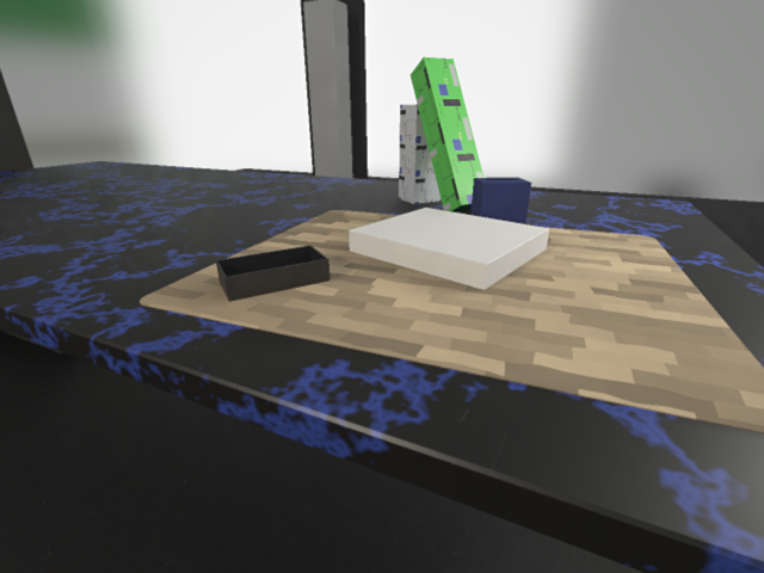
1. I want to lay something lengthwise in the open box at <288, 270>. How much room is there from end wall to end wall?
3.7 inches
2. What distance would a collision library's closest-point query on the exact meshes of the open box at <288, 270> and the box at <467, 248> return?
2.4 inches
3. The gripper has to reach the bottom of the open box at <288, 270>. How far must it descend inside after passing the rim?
0.9 inches
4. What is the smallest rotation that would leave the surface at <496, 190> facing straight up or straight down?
90 deg
